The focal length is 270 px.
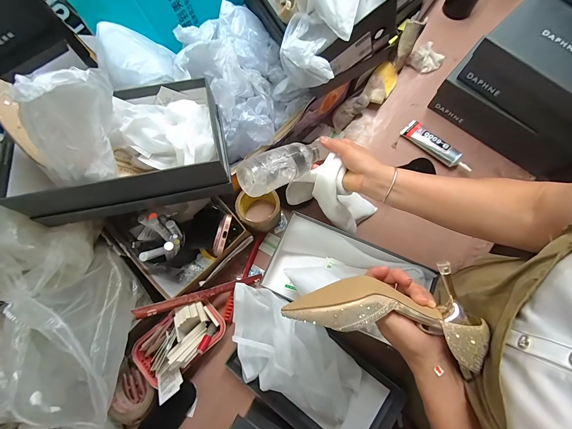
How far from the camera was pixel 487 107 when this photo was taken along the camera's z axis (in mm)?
578

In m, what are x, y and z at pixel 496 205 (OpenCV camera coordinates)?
(0.278, -0.012, 0.352)

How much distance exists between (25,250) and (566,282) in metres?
0.624

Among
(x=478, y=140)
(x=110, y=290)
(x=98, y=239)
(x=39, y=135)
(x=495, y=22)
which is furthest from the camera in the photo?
(x=495, y=22)

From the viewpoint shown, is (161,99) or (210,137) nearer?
(210,137)

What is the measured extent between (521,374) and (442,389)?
0.300ft

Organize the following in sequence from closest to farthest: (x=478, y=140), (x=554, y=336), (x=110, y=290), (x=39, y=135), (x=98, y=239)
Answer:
(x=554, y=336), (x=39, y=135), (x=110, y=290), (x=98, y=239), (x=478, y=140)

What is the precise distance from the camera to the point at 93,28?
442 mm

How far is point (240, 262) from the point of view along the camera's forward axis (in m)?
0.573

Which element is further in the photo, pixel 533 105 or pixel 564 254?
pixel 533 105

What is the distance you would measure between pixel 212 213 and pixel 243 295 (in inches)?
8.25

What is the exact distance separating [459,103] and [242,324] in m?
0.674

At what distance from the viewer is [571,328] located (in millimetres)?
204

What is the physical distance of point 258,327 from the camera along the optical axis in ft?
1.559

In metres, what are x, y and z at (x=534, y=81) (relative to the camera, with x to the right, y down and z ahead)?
(0.452, -0.242, 0.485)

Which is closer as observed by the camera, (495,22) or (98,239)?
(98,239)

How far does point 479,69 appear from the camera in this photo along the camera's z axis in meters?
0.535

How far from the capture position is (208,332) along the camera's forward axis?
1.661 feet

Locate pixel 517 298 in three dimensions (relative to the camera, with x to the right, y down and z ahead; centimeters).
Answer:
(22.2, 8.0, 25.6)

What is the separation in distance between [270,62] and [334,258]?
16.88 inches

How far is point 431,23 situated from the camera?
80.9 centimetres

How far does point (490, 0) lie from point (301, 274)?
932 millimetres

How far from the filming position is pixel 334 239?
1.735ft
